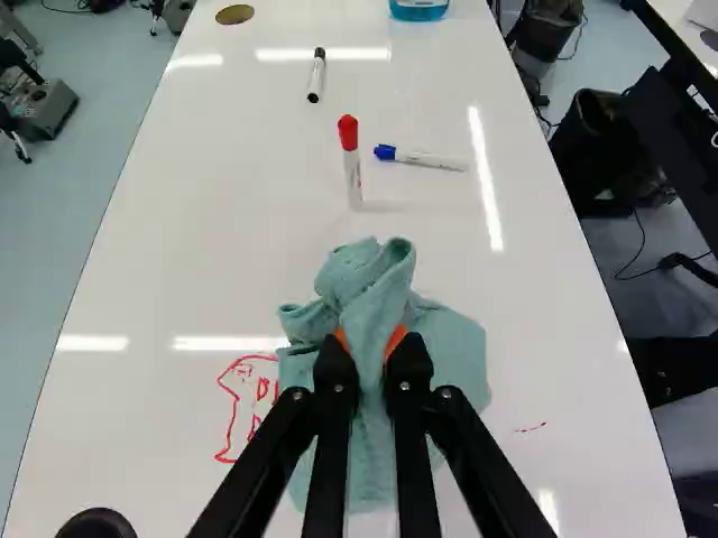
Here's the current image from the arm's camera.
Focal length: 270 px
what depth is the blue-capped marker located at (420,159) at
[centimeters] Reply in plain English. The image puts the blue-capped marker located at (420,159) at a depth of 35.7 cm.
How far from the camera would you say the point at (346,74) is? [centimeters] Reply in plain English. The depth at the point at (346,74) is 43.8 cm.
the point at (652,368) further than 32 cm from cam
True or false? True.
